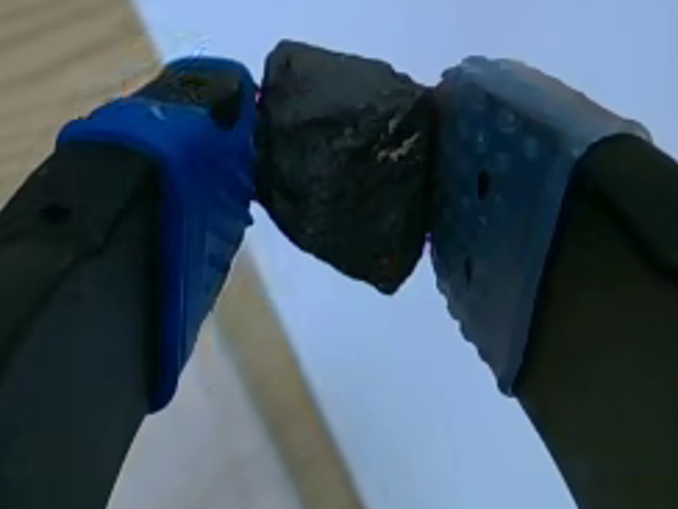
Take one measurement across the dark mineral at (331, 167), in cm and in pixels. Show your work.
True span ≈ 2.3 cm
Edges: (257, 163), (432, 173)
Span in the image = √((432 - 257)² + (173 - 163)²) = 175 px
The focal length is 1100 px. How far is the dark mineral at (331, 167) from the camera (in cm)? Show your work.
Distance = focal length × true span / span in the image = 1100 × 2.3 / 175 = 14.5 cm
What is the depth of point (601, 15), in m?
0.216
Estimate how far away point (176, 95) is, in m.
0.132
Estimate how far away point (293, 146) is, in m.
0.144
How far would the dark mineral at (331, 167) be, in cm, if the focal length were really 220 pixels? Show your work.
Distance = focal length × true span / span in the image = 220 × 2.3 / 175 = 2.9 cm
